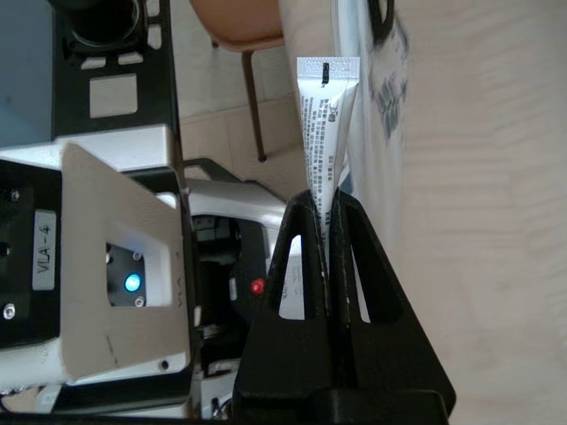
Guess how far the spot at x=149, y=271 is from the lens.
41.7 centimetres
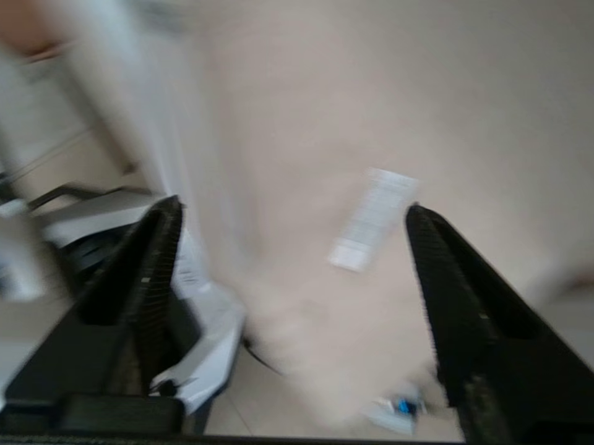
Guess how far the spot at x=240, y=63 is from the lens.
29.9 centimetres
